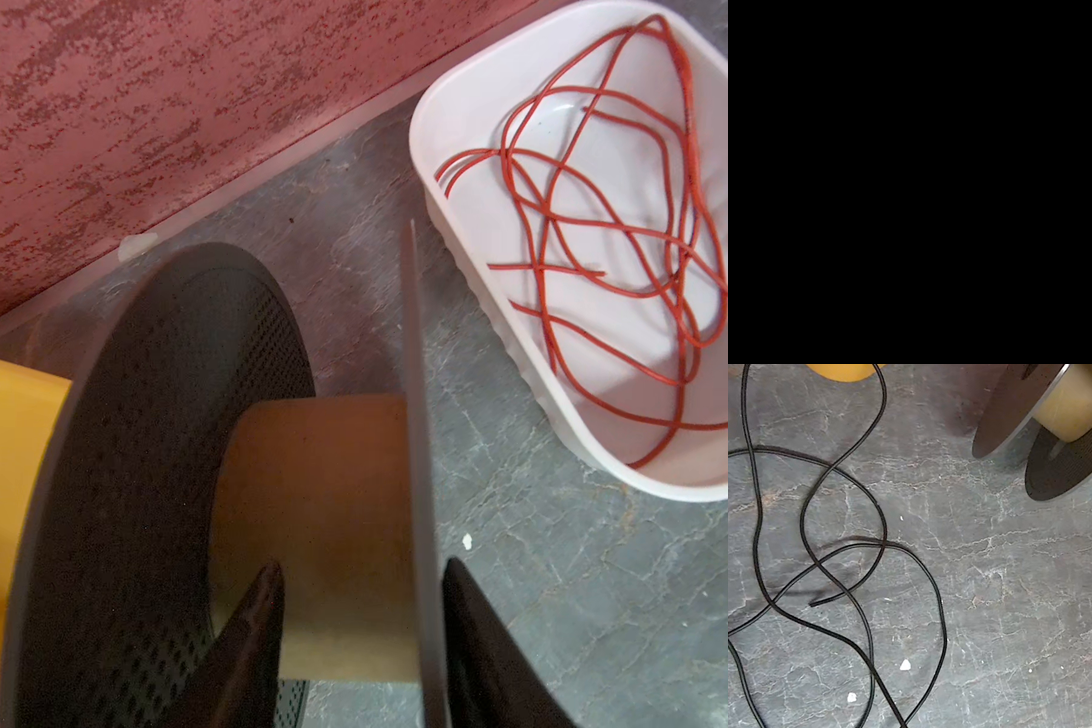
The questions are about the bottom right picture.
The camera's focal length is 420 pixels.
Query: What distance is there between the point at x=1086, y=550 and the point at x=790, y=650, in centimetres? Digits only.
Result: 30.4
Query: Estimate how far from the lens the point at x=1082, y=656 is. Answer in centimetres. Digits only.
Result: 41.7
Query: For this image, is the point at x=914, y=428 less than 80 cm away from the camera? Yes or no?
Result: yes
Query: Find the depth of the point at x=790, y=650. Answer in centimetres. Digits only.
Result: 35.3
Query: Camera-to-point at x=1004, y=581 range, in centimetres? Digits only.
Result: 40.6
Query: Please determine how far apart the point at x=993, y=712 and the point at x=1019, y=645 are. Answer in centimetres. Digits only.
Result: 6.4
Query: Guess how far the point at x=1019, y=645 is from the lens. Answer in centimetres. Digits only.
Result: 40.0
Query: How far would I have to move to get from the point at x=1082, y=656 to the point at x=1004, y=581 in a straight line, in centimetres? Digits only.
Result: 11.9
